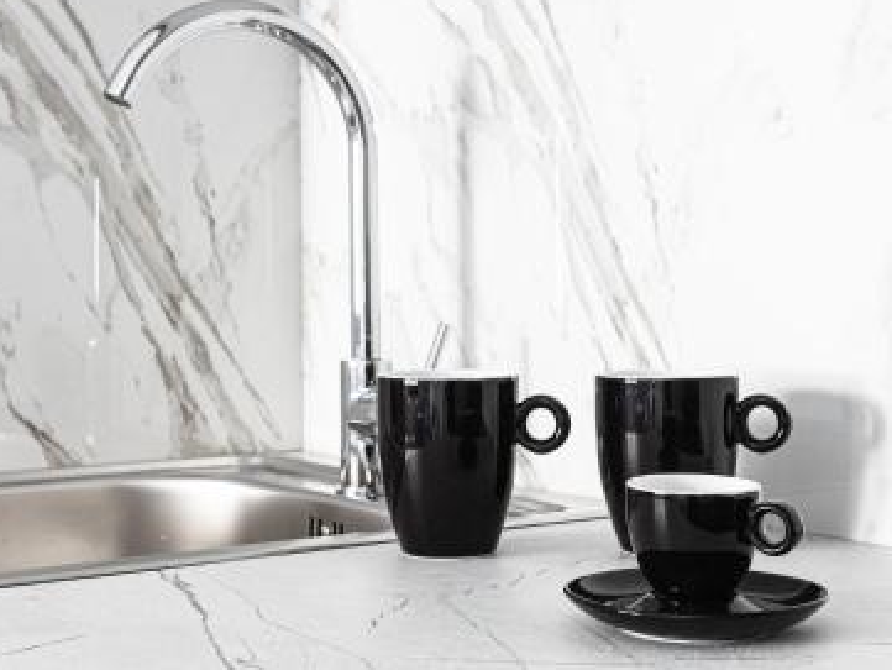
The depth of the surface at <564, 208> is 1.76 m.
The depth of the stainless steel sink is 1.93 m.
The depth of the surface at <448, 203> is 1.89 m.
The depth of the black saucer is 1.30 m.
